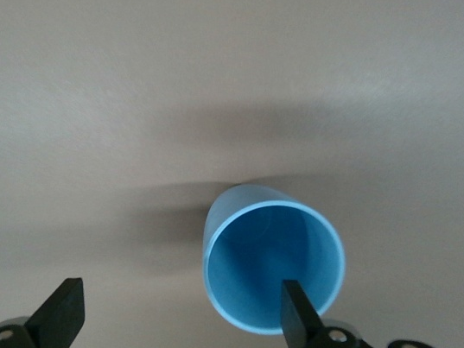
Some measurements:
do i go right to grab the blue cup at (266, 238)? Yes.
